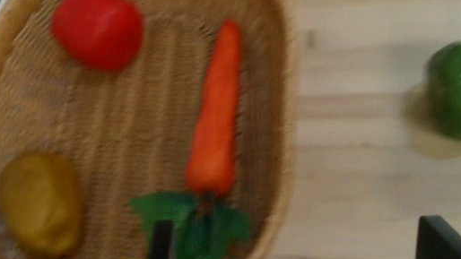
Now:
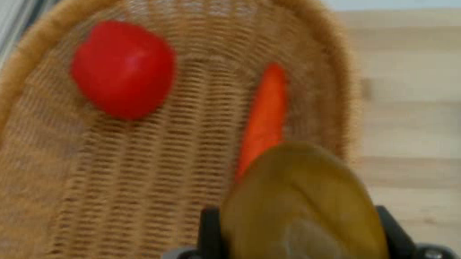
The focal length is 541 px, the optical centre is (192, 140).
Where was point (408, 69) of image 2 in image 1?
[343, 20]
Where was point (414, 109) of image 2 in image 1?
[348, 53]
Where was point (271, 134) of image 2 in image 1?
[228, 77]
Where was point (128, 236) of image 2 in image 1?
[113, 169]
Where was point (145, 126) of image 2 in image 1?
[123, 78]
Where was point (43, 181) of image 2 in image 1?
[36, 127]
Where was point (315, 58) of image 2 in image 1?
[263, 12]
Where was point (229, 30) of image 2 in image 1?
out of view
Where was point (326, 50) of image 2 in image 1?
[270, 4]
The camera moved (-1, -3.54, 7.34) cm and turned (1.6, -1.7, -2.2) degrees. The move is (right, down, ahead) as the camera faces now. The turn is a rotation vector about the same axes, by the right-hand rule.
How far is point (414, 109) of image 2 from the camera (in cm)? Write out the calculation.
In image 1: (348, 53)
Lens distortion: small
Corrected for the turn = (348, 53) rotated by (-1.6, 1.7, 2.2) degrees = (368, 74)
Disparity in x = 368 − 414 = -46 px
Pixels from centre = 368 − 192 = 176 px
Depth = (focal length × move right − pixels from centre × move ahead) / disparity = (541 × (-1) − 176 × 7.34) / (-46) = (-541 − 1291.84) / (-46) = -1832.84 / (-46) = 39.8 cm
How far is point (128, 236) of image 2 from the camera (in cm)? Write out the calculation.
In image 1: (113, 169)
Lens distortion: small
Corrected for the turn = (113, 169) rotated by (-1.6, 1.7, 2.2) degrees = (128, 181)
Disparity in y = 181 − 236 = -55 px
Pixels from centre = 181 − 140 = 41 px
Depth = (focal length × move down − pixels from centre × move ahead) / disparity = (541 × (-3.54) − 41 × 7.34) / (-55) = (-1915.14 − 300.94) / (-55) = -2216.08 / (-55) = 40.3 cm
